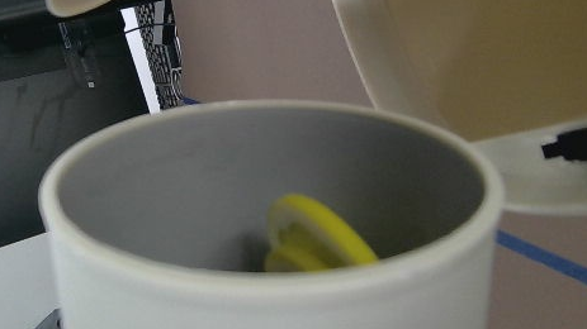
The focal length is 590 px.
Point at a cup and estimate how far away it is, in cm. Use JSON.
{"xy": [156, 204], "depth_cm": 14.3}
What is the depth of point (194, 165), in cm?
14.8
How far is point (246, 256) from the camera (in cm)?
15.4
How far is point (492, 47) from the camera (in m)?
0.191
